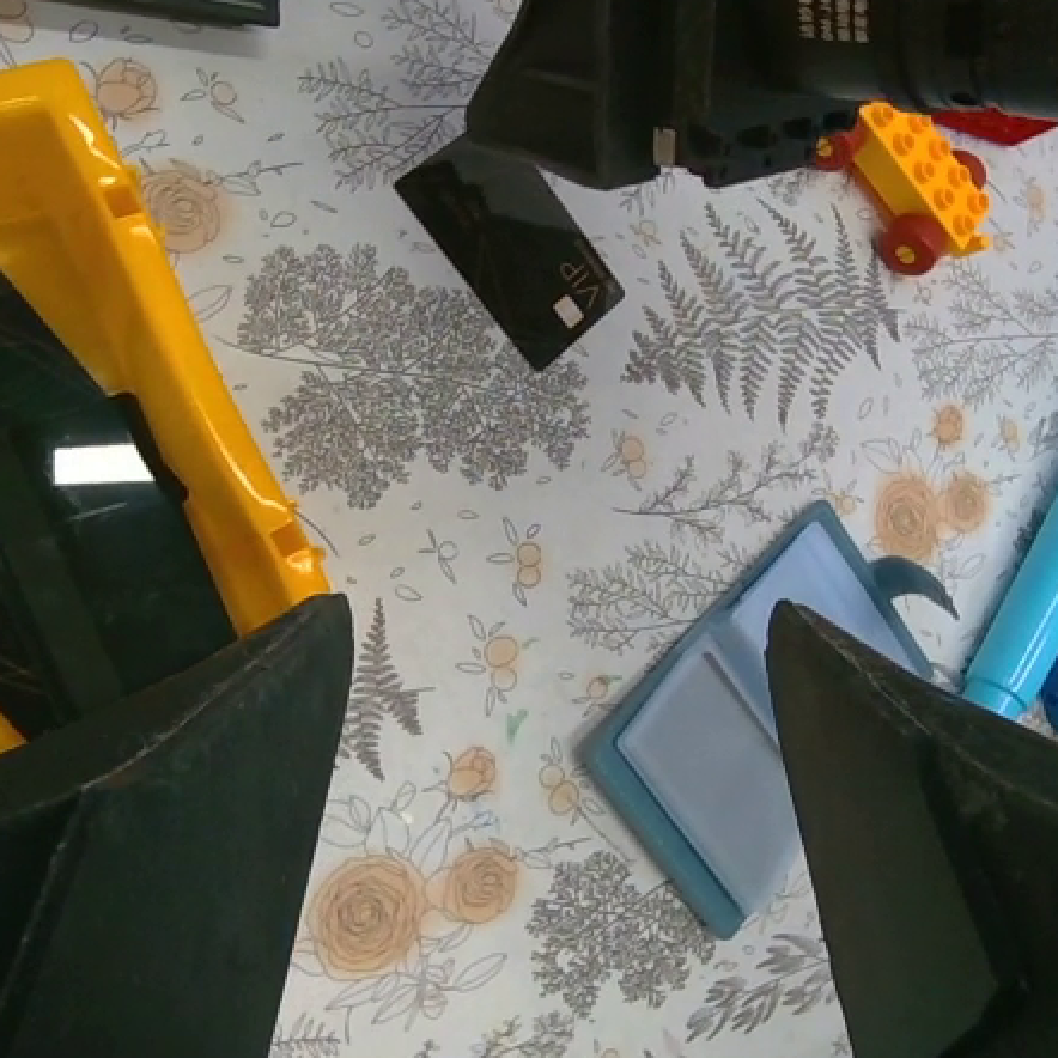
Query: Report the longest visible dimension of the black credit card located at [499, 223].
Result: The longest visible dimension of the black credit card located at [499, 223] is 83 millimeters.
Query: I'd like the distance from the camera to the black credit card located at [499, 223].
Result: The distance from the camera to the black credit card located at [499, 223] is 350 millimeters.
